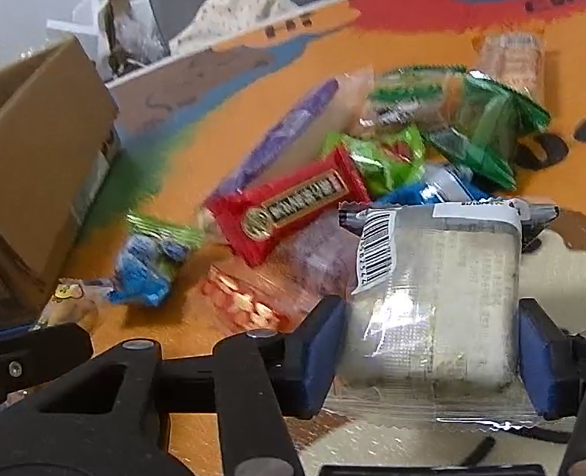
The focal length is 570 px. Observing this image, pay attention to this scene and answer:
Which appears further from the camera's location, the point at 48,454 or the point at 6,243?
the point at 6,243

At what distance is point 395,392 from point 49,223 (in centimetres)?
26.4

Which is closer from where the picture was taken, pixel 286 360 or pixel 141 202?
pixel 286 360

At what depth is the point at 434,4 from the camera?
481 mm

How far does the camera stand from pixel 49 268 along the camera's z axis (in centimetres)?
32.7

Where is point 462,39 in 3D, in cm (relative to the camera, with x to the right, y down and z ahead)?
(12.5, -15.1, 40.1)

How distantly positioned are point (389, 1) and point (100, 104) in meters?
0.298

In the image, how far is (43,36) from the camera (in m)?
1.988

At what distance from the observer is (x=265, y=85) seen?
1.495 ft

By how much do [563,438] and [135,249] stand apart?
20.7cm

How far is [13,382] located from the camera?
15.0 cm

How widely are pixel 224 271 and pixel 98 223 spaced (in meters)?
0.171

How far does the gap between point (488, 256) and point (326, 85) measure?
0.712 ft

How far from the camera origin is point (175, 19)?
109.8cm

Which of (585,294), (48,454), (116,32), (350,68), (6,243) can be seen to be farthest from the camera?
(116,32)

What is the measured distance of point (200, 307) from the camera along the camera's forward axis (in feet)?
0.890

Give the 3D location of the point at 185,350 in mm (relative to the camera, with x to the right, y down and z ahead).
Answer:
(-50, 51, 252)

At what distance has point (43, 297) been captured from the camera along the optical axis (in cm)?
31.5

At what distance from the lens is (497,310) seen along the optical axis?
0.126 metres

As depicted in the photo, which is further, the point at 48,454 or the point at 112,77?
the point at 112,77

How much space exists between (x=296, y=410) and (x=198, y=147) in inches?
13.01

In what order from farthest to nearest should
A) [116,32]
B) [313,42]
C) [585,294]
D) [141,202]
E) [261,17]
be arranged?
1. [116,32]
2. [261,17]
3. [313,42]
4. [141,202]
5. [585,294]

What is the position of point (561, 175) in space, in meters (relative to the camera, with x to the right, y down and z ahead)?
(0.126, -0.029, 0.247)
